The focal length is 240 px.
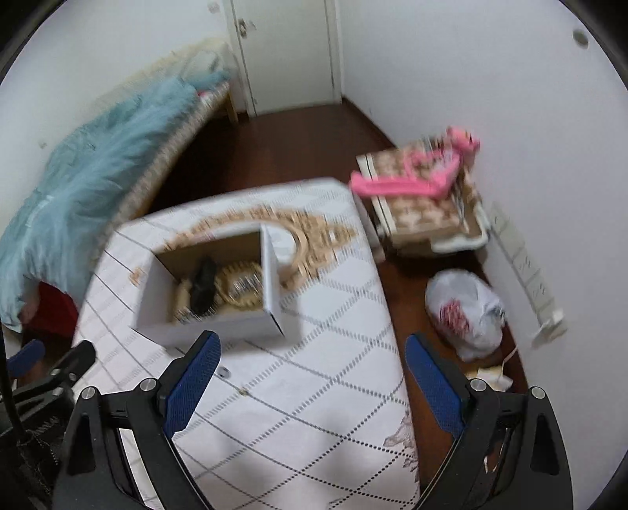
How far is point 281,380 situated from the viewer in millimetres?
252

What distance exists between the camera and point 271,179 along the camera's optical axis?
125.3cm

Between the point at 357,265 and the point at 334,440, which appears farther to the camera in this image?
the point at 357,265

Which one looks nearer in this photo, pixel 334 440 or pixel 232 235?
pixel 334 440

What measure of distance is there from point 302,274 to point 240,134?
186.7cm

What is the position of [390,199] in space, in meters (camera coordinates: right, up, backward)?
(0.259, 0.224, -0.751)

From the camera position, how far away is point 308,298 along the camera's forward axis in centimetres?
31.1

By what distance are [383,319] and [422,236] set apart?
463 mm

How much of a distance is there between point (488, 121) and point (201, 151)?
189.0 centimetres

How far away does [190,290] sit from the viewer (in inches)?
12.22

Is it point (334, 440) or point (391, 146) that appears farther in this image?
point (391, 146)

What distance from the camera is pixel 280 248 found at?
0.366 m

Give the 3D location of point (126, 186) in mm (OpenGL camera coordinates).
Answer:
(-548, 235, -529)

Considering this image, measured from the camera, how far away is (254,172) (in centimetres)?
132.4

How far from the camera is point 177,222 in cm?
43.6

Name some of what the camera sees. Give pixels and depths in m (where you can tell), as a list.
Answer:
- beaded gold bracelet (239,288)
- plastic bag (466,314): 0.525 m
- patterned white cloth (314,372): 0.255 m
- light blue quilt (86,188)
- open white cardboard box (203,326)
- black band (204,286)

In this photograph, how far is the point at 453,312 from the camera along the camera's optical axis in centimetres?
55.1

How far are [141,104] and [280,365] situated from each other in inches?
78.10
